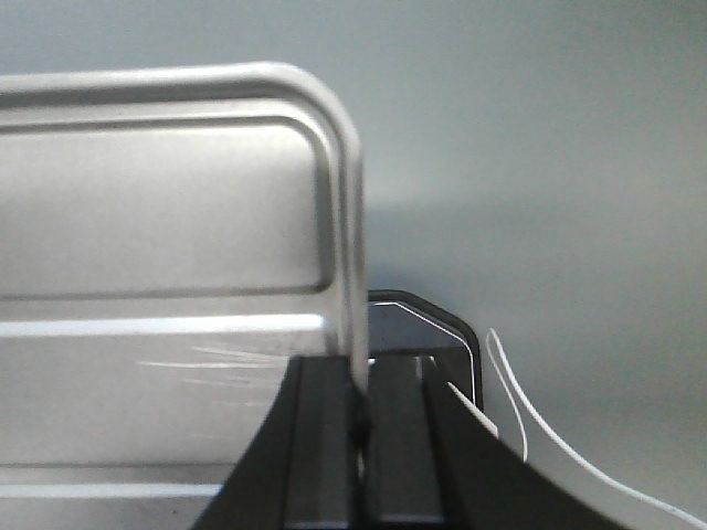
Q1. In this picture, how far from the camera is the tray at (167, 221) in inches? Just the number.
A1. 4.7

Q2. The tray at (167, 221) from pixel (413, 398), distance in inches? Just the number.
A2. 2.6

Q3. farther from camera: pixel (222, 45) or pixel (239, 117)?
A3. pixel (222, 45)

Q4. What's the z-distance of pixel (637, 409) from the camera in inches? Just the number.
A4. 39.5

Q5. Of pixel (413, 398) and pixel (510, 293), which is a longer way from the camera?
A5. pixel (510, 293)

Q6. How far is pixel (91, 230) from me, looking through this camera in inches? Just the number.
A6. 4.8

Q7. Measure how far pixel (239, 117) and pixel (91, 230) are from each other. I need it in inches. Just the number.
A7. 1.6

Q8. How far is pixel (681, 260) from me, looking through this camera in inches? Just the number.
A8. 40.2

